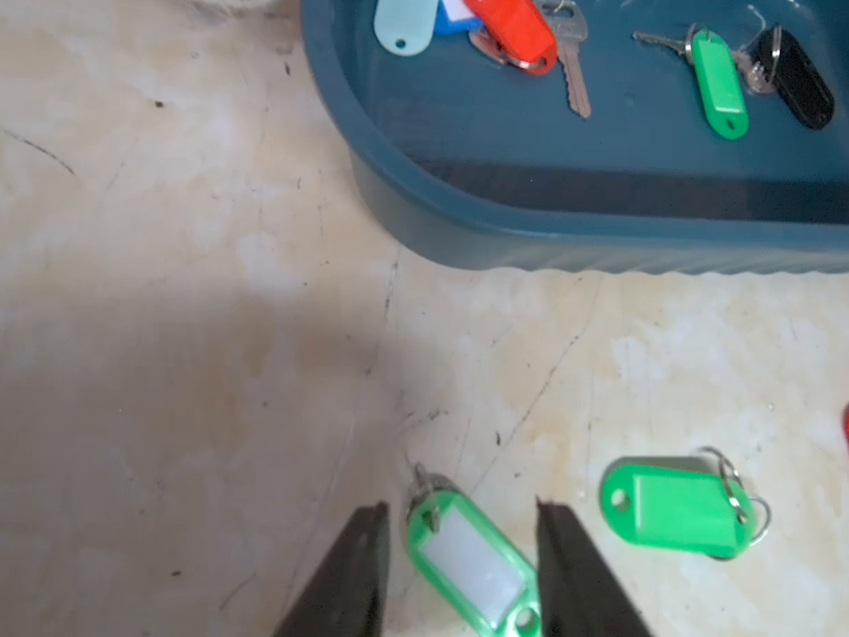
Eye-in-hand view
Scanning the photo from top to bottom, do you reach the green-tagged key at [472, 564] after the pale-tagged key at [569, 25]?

yes

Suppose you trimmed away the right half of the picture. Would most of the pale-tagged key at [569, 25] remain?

no

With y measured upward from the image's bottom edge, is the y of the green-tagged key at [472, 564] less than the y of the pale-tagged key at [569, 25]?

yes

